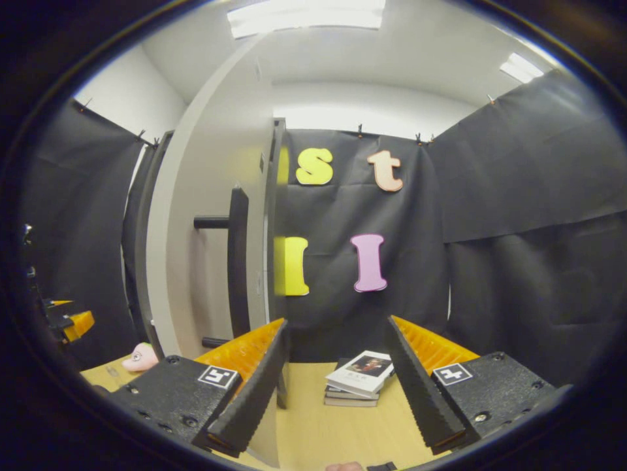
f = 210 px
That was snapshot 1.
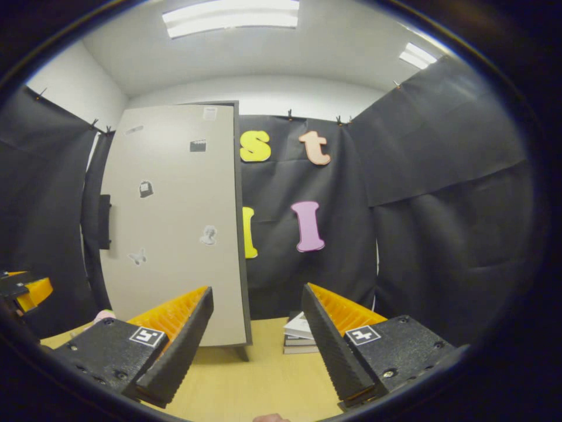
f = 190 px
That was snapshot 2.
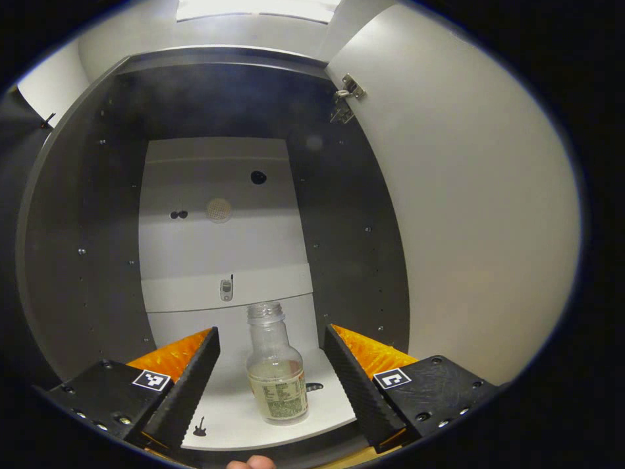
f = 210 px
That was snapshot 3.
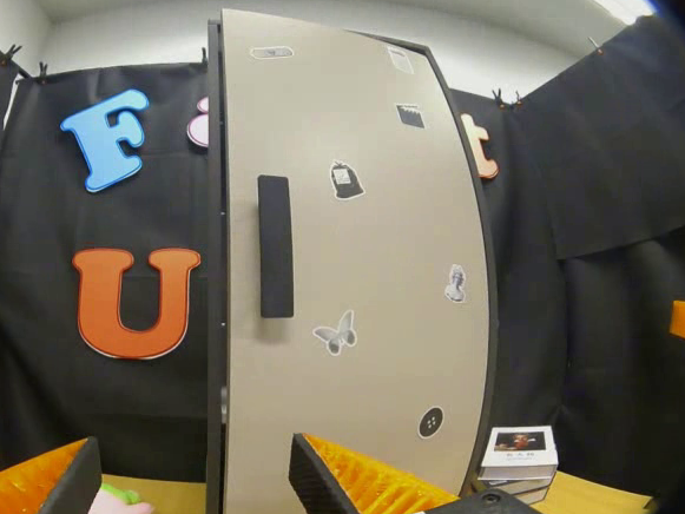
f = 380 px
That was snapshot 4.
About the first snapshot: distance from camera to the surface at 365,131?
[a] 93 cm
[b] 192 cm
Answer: [a] 93 cm
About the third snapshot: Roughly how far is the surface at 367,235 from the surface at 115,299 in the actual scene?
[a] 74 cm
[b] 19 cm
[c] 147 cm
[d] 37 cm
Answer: [d] 37 cm
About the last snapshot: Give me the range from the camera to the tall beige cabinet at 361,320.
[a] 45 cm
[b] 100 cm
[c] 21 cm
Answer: [a] 45 cm
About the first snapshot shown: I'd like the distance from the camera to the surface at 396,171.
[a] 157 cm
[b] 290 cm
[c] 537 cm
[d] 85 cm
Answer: [d] 85 cm
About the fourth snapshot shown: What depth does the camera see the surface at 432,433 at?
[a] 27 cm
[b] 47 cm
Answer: [b] 47 cm
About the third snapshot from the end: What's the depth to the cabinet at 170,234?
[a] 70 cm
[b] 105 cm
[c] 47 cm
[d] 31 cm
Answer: [d] 31 cm
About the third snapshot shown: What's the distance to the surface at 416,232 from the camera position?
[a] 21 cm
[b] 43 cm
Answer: [a] 21 cm
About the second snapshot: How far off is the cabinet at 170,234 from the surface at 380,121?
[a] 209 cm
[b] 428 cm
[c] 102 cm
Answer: [c] 102 cm
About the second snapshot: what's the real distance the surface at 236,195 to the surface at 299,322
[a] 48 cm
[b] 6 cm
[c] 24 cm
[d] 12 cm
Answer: [a] 48 cm
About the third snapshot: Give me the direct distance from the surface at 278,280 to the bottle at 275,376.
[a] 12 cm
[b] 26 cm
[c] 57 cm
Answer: [b] 26 cm
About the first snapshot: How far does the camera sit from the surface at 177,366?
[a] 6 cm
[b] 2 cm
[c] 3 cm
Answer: [a] 6 cm
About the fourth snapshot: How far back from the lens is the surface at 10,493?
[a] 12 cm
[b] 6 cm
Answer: [b] 6 cm
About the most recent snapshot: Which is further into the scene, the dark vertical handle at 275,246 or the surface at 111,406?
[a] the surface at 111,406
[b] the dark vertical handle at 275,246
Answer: [a] the surface at 111,406
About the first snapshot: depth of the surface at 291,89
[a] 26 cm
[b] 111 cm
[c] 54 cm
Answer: [b] 111 cm
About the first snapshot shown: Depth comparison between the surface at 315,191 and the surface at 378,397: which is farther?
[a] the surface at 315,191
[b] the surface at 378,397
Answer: [a] the surface at 315,191
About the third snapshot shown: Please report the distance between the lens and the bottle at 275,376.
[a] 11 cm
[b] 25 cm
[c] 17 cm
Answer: [c] 17 cm
